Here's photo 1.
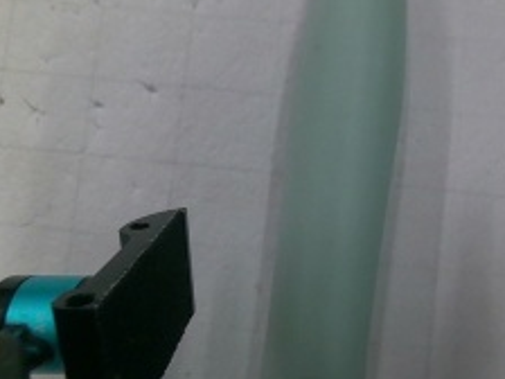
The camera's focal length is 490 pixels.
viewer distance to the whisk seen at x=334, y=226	3.9 inches
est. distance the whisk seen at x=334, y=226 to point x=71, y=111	3.0 inches
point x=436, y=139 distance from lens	4.8 inches
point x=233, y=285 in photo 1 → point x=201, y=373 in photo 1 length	0.9 inches
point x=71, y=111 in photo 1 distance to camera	5.3 inches
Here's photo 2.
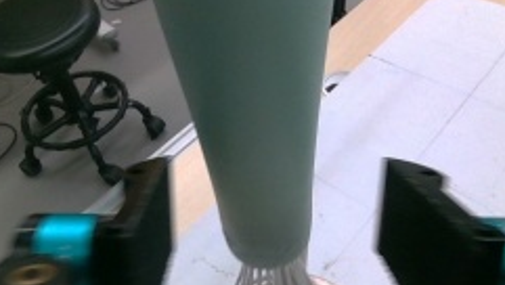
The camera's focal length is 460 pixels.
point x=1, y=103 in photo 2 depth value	63.2 inches
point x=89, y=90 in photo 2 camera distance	54.9 inches
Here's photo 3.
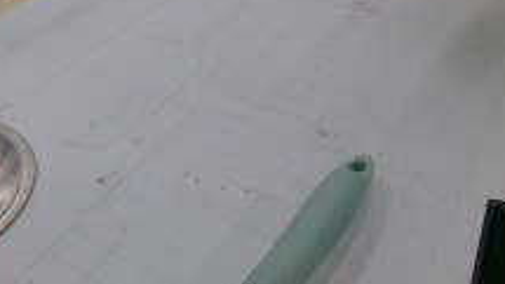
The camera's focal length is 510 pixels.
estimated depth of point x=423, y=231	11.3 inches
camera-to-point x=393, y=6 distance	19.7 inches
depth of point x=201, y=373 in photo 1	4.7 inches
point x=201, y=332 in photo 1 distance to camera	4.8 inches
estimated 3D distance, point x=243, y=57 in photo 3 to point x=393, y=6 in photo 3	6.4 inches
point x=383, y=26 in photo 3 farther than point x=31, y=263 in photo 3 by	8.5 inches
